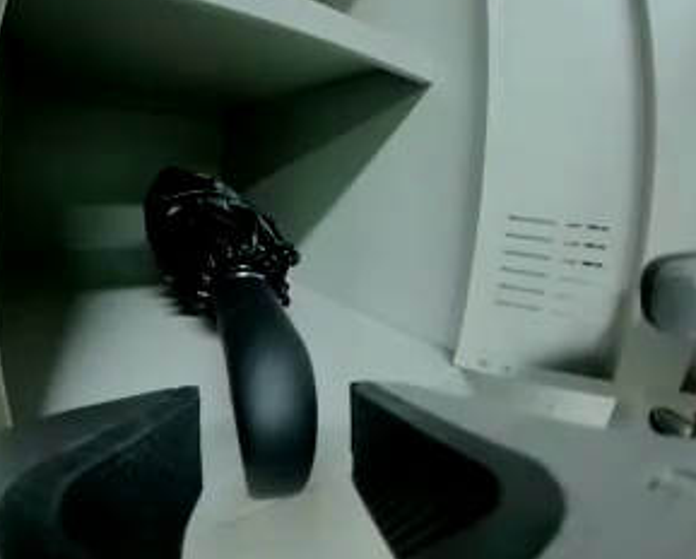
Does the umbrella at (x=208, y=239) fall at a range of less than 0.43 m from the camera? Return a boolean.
true
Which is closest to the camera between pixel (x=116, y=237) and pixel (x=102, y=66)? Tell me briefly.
Pixel (x=102, y=66) sits closer.
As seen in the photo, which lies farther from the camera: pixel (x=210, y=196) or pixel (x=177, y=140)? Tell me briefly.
Pixel (x=177, y=140) is further.
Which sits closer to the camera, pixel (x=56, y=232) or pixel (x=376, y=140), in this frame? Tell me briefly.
Pixel (x=376, y=140), I think.
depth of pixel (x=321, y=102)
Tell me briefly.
Close to 0.327 m.
